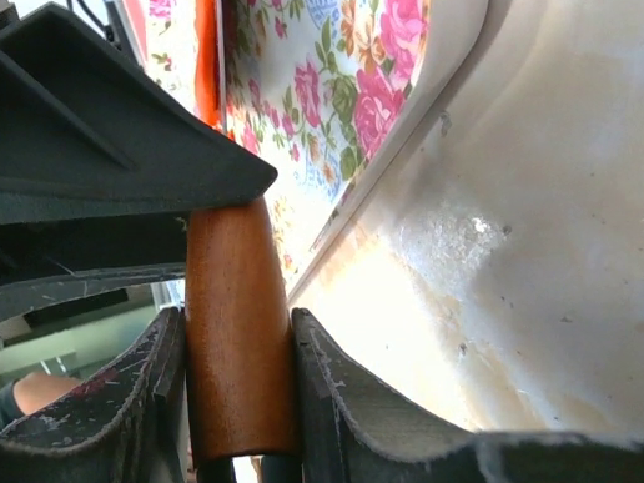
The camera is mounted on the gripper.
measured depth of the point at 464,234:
12 cm
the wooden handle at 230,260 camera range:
13 cm
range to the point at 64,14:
14 cm
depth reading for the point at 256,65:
20 cm
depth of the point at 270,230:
15 cm
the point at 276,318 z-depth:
12 cm
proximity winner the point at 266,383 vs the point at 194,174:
the point at 266,383
